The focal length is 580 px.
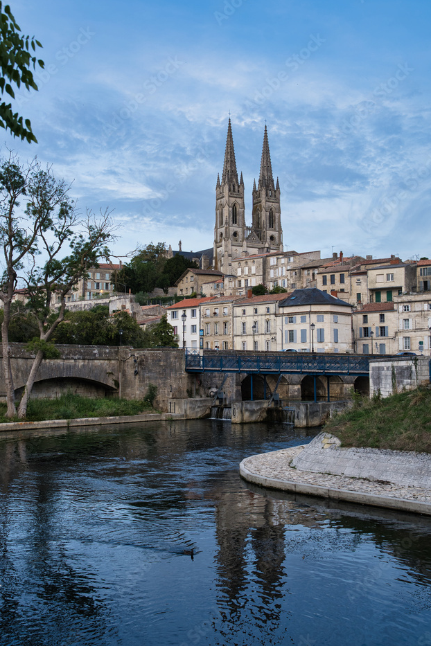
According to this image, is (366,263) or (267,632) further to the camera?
(366,263)

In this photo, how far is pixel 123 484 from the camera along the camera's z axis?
19.3 metres

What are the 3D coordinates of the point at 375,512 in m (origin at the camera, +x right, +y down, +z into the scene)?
(4.00, 4.76, 14.65)

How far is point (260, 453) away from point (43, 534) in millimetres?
12230

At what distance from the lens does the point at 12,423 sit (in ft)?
106

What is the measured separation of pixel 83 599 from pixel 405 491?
28.6ft

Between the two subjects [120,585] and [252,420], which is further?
[252,420]

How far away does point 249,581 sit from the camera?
10.8 m

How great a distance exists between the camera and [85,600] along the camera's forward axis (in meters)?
10.0

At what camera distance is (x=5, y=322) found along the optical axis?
32852 mm

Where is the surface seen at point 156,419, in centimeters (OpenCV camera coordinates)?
(-400, 663, 3981)

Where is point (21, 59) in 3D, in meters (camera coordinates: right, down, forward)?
(-2.02, -2.74, 6.08)

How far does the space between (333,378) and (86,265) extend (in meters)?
26.3

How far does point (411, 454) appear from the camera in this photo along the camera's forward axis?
631 inches

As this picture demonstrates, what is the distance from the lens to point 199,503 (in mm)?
16622

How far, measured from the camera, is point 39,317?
35679mm

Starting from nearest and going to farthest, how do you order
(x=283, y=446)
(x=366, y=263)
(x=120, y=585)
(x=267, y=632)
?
(x=267, y=632)
(x=120, y=585)
(x=283, y=446)
(x=366, y=263)

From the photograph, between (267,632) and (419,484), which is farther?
(419,484)

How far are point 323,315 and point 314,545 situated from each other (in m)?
49.2

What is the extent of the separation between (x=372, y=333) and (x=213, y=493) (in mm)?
47908

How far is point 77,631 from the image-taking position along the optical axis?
8975 millimetres

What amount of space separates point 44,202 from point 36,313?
653 centimetres

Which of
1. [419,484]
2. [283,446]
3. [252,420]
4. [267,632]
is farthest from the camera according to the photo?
[252,420]
